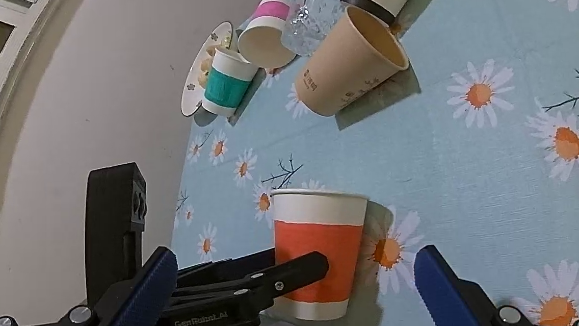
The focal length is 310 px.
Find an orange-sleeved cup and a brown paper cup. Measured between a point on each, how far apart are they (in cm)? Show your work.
Orange-sleeved cup: pixel (312, 220), depth ≈ 21.0 cm
Brown paper cup: pixel (361, 54), depth ≈ 22.1 cm
Offset in the image plane ≈ 12.6 cm
Depth offset = 22.1 - 21.0 = 1.1 cm
Straight-line distance = √(offset in the image plane² + depth offset²) = √(12.6² + 1.1²) = 12.6 cm
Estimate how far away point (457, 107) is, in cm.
20.4
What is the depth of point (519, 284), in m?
0.138
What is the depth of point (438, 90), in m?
0.220
